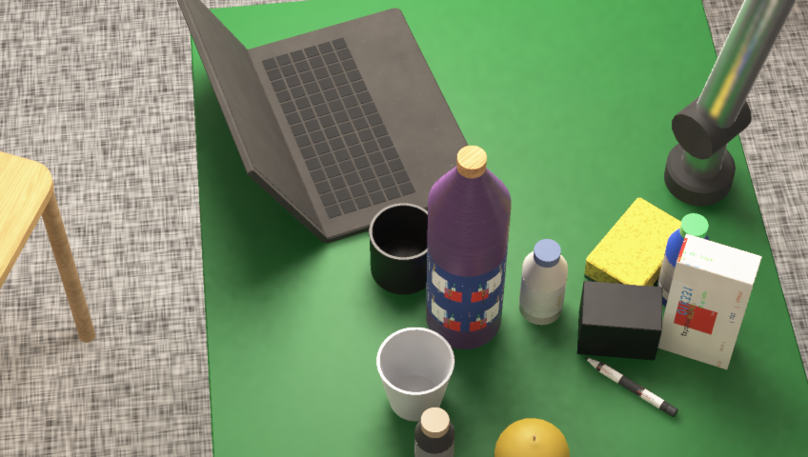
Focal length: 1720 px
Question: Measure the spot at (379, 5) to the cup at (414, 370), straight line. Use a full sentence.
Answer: The actual distance between the spot at (379, 5) and the cup at (414, 370) is close to 0.56 meters.

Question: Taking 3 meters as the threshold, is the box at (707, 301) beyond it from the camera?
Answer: No

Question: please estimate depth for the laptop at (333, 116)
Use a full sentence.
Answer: The camera depth at the laptop at (333, 116) is 2.16 meters.

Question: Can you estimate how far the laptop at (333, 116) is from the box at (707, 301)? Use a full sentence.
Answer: The real-world distance between the box at (707, 301) and the laptop at (333, 116) is approximately 0.55 meters.

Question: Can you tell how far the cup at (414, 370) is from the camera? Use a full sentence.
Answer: From the viewpoint of this photo, the cup at (414, 370) is 1.95 meters away.

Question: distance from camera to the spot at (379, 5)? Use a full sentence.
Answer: The spot at (379, 5) is at a depth of 2.28 meters.

